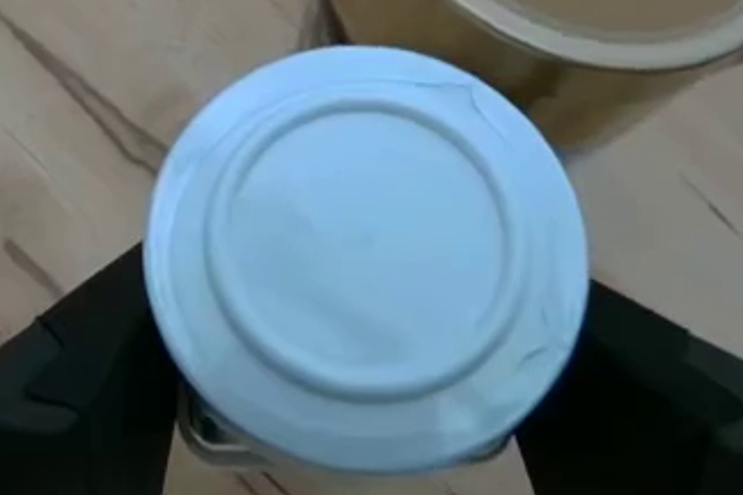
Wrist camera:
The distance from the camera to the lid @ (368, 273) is 7.2 cm.
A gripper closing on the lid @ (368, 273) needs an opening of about 4.4 cm.
